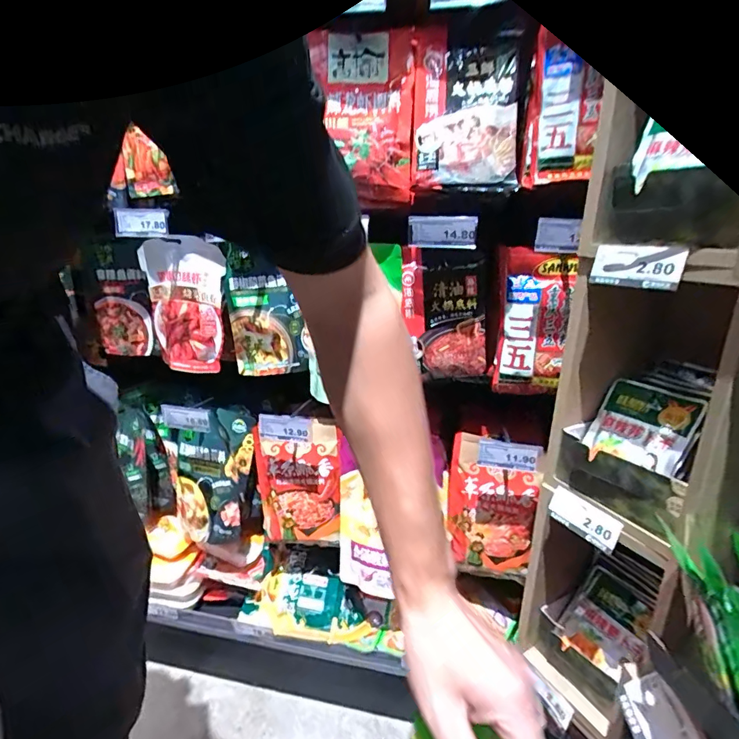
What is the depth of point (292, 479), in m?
0.867
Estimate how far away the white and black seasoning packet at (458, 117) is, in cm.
61.9
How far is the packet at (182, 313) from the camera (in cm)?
86.7
